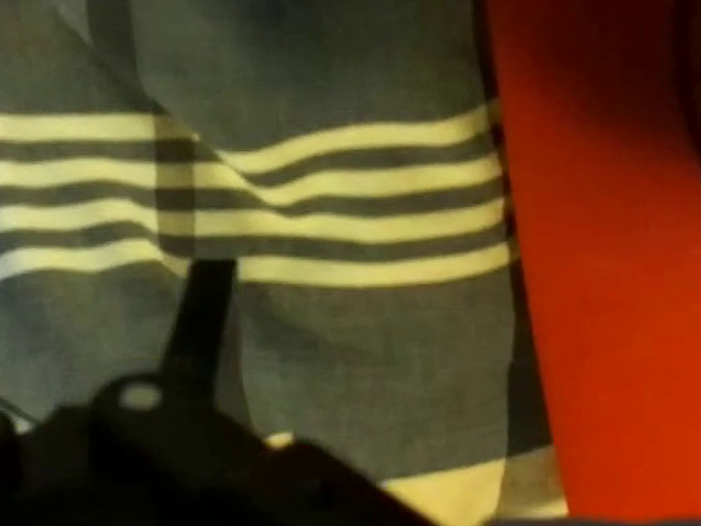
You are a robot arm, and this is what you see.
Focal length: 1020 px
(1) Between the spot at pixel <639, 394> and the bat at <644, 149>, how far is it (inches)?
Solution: They're about 2.6 in apart.
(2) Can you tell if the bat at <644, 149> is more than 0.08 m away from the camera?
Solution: Yes
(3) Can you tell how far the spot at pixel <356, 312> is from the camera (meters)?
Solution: I'd say 0.241 m.
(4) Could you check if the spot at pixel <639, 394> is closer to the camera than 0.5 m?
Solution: Yes
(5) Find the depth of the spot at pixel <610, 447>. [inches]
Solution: Close to 9.6 in.
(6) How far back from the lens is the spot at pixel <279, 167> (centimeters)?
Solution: About 22.1 cm.
